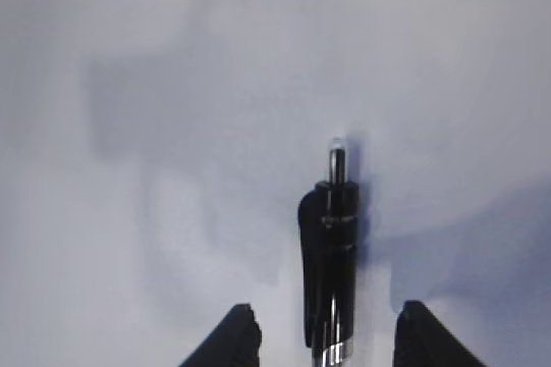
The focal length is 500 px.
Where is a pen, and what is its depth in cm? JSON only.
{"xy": [330, 322], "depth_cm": 13.4}
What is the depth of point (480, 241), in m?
0.128
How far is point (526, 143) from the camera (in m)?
0.120
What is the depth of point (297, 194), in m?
0.137
